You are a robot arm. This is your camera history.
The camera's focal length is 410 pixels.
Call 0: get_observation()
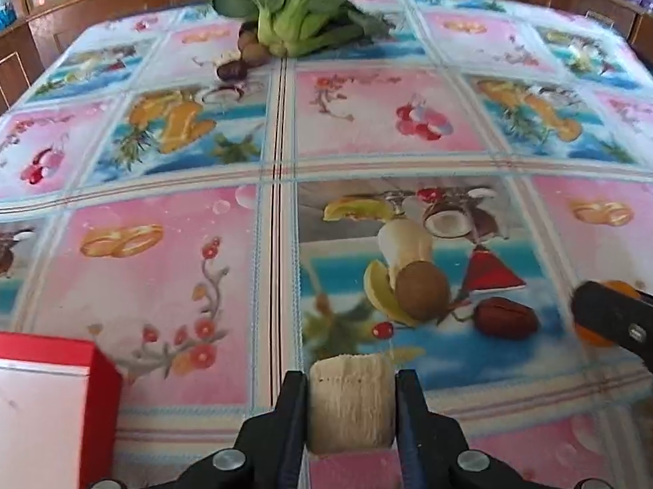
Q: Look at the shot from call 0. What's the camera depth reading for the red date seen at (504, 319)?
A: 0.166 m.
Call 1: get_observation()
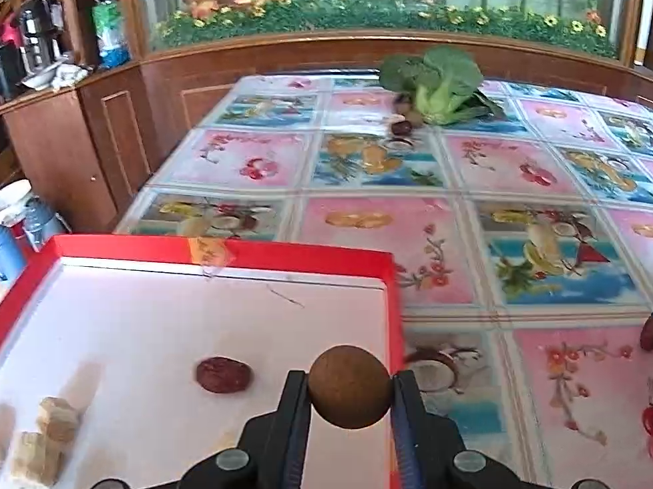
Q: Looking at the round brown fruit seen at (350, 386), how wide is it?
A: 0.023 m.
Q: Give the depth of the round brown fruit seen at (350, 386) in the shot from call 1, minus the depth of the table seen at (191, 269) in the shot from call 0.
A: -0.080 m.
